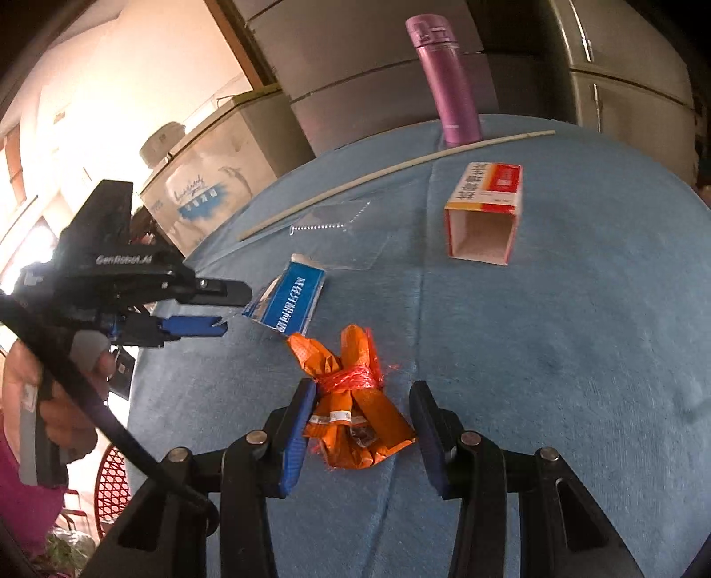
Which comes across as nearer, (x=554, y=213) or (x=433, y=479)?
(x=433, y=479)

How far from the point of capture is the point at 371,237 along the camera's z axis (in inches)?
9.93

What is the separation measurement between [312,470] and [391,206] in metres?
0.259

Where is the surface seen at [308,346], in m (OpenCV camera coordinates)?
(-0.025, 0.017, 0.134)

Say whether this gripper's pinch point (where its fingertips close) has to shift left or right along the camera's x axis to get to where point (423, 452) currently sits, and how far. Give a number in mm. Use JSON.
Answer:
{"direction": "right", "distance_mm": 22}

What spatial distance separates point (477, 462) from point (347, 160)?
532 mm

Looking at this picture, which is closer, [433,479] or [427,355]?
[433,479]

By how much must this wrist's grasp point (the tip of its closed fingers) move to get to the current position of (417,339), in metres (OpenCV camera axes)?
(0.035, -0.020, 0.032)

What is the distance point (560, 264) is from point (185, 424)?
32.0 centimetres

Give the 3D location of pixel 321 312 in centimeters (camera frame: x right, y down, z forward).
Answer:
(-2.8, 0.0, 20.9)

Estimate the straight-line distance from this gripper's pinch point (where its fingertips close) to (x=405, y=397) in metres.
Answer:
0.028

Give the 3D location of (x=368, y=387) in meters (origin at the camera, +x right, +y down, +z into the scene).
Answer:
(0.005, 0.033, 0.118)

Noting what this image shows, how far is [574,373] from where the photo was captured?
0.109m

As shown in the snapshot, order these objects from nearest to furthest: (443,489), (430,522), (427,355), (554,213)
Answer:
(443,489) → (430,522) → (427,355) → (554,213)

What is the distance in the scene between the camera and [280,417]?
8.9cm

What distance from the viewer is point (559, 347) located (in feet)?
0.398

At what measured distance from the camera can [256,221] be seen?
413 millimetres

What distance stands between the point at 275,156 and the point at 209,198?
438 mm

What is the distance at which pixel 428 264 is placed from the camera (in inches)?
7.90

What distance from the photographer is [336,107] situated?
23.71 inches

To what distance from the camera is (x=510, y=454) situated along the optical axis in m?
0.071

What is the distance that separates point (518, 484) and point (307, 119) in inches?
34.76

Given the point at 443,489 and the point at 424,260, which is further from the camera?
the point at 424,260

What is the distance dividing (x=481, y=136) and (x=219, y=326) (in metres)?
0.445

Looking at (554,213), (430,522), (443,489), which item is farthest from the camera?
(554,213)

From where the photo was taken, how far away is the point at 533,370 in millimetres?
121

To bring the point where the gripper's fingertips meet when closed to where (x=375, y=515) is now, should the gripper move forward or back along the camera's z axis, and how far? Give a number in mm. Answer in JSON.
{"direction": "back", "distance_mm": 26}
